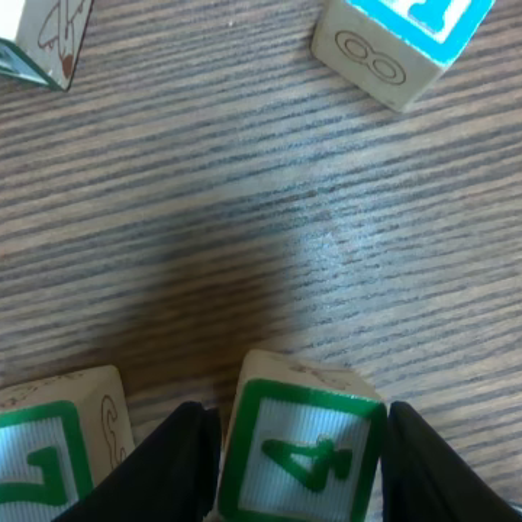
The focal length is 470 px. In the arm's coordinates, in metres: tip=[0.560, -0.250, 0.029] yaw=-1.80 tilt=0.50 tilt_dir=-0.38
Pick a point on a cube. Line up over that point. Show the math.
Cube: at (16, 461)
Spot straight below the gripper: (279, 428)
Offset right in the picture ≈ -0.051 m
Offset up in the picture ≈ -0.006 m
Picture right, in the arm's axes = (cos(yaw), sin(yaw)) = (cos(-1.80), sin(-1.80)) = (-0.227, -0.974)
Picture up, in the arm's axes = (-sin(yaw), cos(yaw)) = (0.974, -0.227)
Move = offset right · picture right + offset up · picture up = -0.051 · (-0.227, -0.974) + (-0.006) · (0.974, -0.227) = (0.006, 0.051) m
Target = tip + move = (0.560, -0.250) + (0.006, 0.051) = (0.566, -0.199) m
Length of the move = √(0.006² + 0.051²) = 0.051 m
Lined up before moving (within 0.02 m)? 0.051 ≥ 0.02, so no
